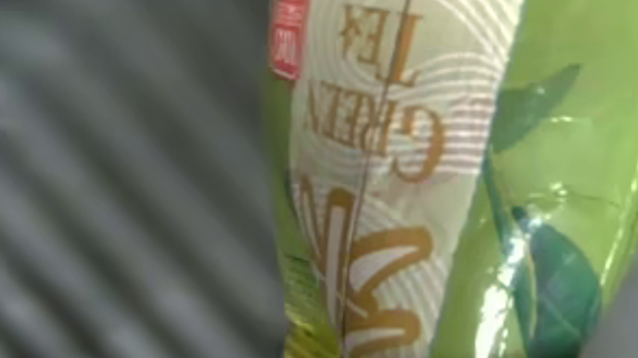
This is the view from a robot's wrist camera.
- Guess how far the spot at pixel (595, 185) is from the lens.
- ~5.8 cm
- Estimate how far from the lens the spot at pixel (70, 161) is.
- ~13.4 cm
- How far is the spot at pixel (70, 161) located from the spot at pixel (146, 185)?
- ~1.5 cm
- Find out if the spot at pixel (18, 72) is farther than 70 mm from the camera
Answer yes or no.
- Yes
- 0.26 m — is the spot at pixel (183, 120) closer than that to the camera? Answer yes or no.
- Yes
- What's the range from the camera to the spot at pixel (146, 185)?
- ~13.2 cm
